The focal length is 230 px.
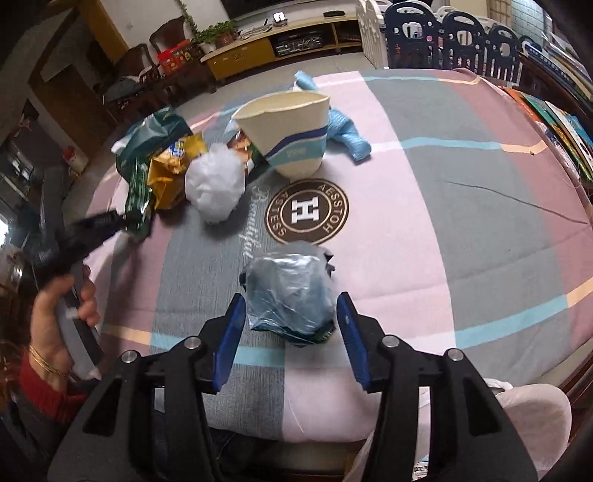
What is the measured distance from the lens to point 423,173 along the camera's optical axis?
20.3 cm

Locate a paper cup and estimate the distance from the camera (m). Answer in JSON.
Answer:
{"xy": [292, 137], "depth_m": 0.204}

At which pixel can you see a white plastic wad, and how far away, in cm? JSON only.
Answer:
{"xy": [215, 185], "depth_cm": 19.7}

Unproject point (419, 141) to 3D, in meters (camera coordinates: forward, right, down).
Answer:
(0.224, 0.150, -0.119)

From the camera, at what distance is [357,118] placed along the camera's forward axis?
0.887 ft

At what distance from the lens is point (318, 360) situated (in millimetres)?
153

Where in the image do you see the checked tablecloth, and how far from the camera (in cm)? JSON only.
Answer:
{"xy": [463, 192], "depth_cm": 18.0}

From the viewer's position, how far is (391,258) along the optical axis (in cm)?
17.5

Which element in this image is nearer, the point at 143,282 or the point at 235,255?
the point at 235,255

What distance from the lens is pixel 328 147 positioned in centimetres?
25.5

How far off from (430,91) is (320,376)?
431mm

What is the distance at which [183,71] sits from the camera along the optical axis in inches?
61.41

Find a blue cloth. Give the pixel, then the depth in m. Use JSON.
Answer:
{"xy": [344, 129], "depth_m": 0.229}

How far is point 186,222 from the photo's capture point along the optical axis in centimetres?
26.3

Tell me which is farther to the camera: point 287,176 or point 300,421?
point 287,176

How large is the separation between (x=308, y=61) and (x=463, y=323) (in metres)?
2.29

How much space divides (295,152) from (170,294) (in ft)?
0.66

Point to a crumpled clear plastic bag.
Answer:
(289, 293)

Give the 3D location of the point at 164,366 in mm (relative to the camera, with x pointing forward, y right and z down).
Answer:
(66, -49, 47)

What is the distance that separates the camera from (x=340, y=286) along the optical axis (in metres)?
0.18

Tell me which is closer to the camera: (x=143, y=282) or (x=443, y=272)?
(x=443, y=272)

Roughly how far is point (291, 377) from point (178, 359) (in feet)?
0.37
